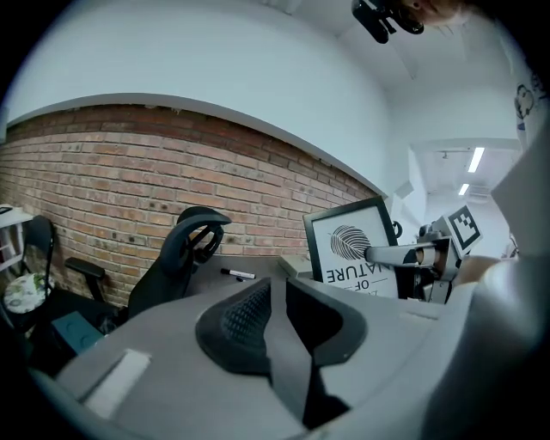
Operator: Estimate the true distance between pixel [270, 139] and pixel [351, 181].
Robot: 784 millimeters
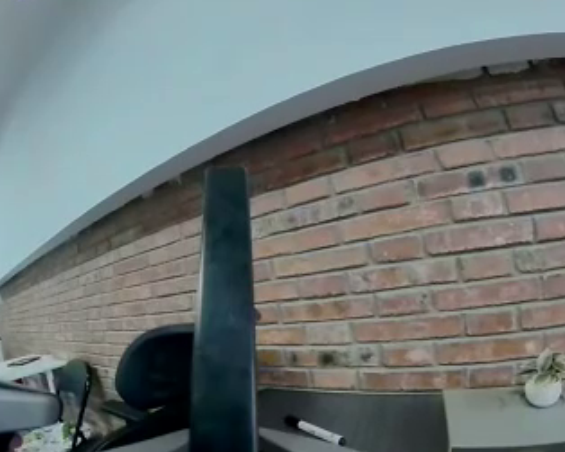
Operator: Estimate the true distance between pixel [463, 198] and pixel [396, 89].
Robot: 284 millimeters
